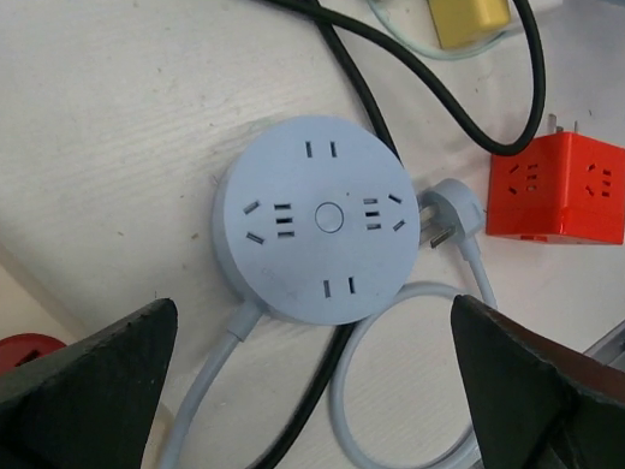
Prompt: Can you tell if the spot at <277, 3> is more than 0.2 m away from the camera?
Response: yes

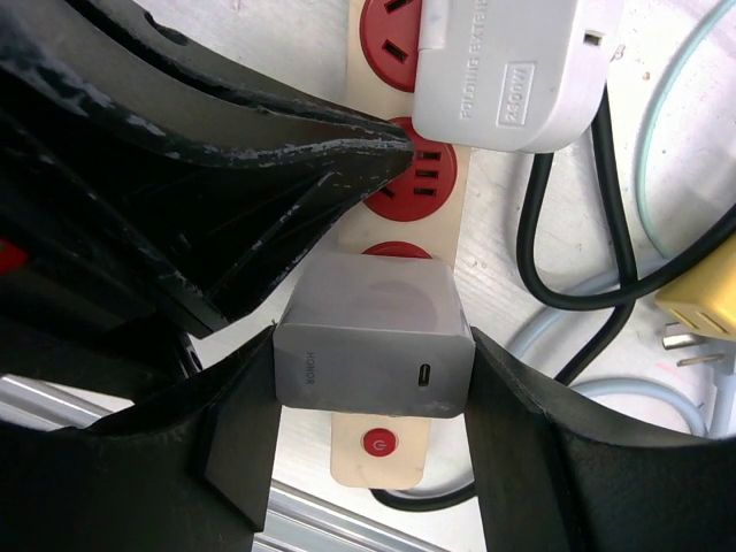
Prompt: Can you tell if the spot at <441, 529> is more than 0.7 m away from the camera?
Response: no

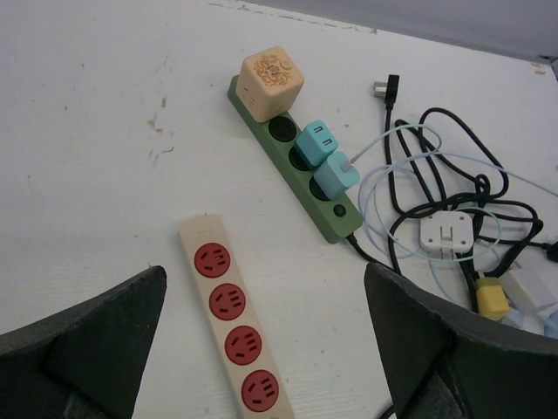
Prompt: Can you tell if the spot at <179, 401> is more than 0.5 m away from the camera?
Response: no

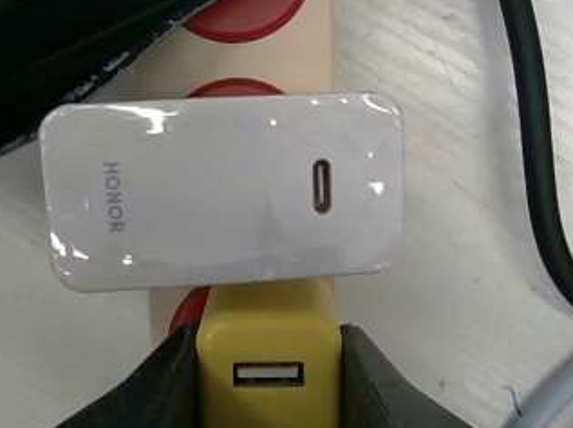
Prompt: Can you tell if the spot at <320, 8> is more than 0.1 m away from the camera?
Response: yes

